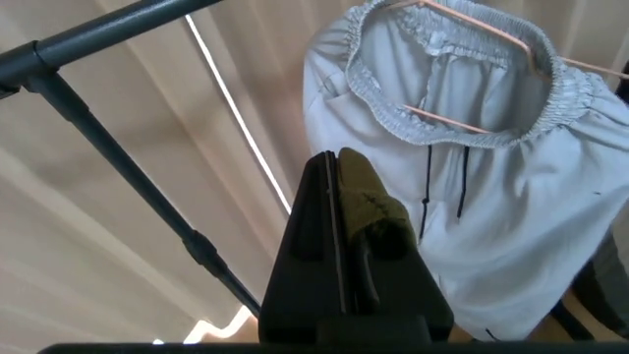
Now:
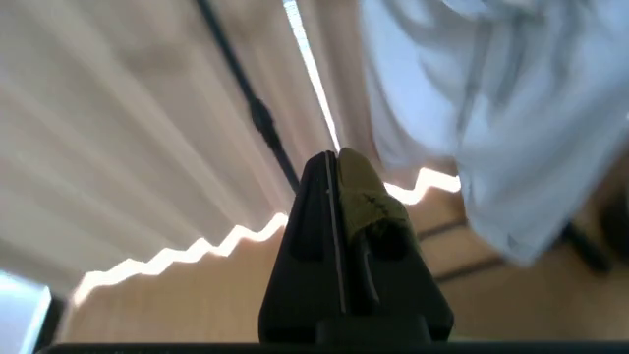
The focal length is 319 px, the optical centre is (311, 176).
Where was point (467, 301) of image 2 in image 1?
out of view
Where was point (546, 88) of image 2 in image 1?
[501, 211]
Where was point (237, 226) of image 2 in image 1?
[198, 321]
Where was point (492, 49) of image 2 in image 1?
[440, 168]
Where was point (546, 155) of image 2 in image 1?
[512, 265]
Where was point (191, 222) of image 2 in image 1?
[142, 325]
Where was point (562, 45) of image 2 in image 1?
[510, 175]
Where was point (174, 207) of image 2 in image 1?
[121, 313]
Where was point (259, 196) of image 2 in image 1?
[220, 287]
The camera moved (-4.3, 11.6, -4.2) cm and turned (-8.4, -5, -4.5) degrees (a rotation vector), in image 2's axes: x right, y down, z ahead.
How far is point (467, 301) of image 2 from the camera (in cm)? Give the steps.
Same point in image 1: out of view, so can't triangulate
Depth by eye ≈ 96.7 cm
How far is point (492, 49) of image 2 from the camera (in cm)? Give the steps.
Same point in image 1: (440, 168)
Lens distortion: small
With the camera's turn undone = (440, 168) rotated by (8.4, 5, 4.5) degrees = (478, 131)
Disparity in y = 131 - 49 = 82 px
Pixels from centre = 131 - 176 = -45 px
Depth = (focal length × move down - pixels from centre × move ahead) / disparity = (319 × 11.6 - (-45) × (-4.2)) / 82 = (3700.4 - 189) / 82 = 3511.4 / 82 = 42.8 cm
